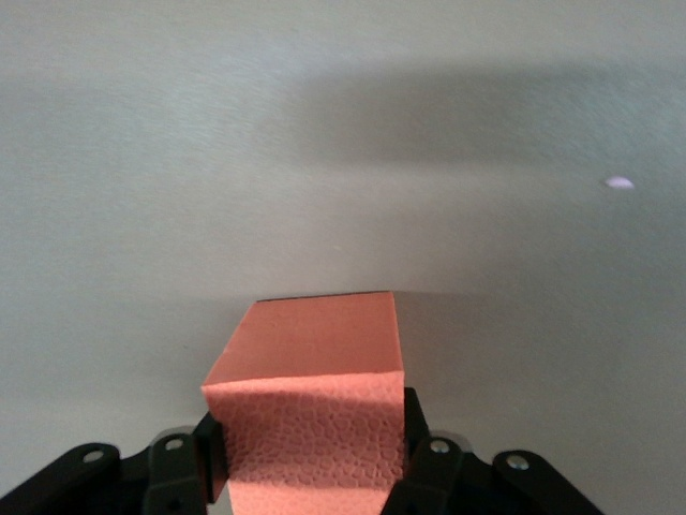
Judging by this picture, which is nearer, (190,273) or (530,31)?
(530,31)

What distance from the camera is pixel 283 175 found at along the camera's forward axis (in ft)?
0.536

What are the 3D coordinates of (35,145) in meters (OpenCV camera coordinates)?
(-0.125, -0.047, 0.165)

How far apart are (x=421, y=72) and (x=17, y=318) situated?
0.207m

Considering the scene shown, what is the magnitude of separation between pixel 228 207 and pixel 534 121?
0.399ft

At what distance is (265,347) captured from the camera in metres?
0.137

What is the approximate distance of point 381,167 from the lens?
0.160 meters

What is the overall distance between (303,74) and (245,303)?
9.6 centimetres

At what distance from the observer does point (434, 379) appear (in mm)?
187

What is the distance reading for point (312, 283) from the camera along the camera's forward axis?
17.7 cm

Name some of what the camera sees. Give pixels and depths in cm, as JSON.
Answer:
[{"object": "orange block", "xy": [323, 342], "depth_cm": 13.6}]

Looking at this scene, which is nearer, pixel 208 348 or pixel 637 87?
pixel 637 87

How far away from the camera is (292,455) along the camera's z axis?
12.6 centimetres

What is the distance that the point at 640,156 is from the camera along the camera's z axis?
0.153m

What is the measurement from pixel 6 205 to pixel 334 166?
5.53 inches

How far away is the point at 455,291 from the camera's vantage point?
0.570ft

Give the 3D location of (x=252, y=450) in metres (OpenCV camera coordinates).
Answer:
(-0.029, 0.057, 0.126)
